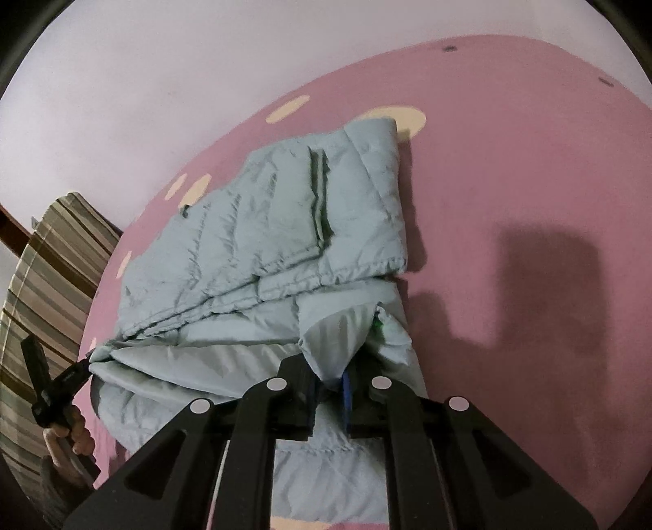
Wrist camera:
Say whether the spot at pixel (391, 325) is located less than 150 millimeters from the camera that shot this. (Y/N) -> Y
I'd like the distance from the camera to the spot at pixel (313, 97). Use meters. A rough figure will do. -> Roughly 0.40 meters from the viewpoint.
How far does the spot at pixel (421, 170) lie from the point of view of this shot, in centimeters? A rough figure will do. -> I'd say 19 centimeters.
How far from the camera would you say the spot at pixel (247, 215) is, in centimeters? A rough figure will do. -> The camera is 22 centimeters from the spot at pixel (247, 215).
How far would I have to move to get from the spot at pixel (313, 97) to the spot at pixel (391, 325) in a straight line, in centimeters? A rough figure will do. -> 47 centimeters or so.
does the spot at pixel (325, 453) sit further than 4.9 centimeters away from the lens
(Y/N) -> Y
